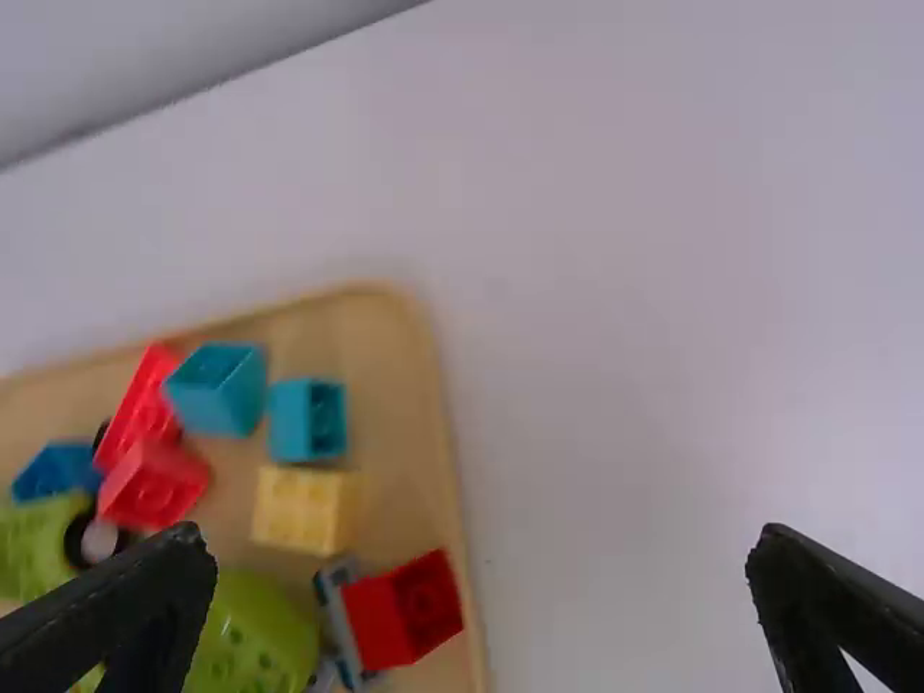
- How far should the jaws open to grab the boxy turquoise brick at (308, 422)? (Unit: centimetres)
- 3.0cm
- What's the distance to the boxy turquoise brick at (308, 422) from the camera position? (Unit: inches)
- 8.7in
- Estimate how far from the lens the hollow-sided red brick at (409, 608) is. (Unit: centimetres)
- 20.2cm
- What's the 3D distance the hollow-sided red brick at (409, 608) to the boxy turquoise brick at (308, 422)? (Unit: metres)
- 0.079m
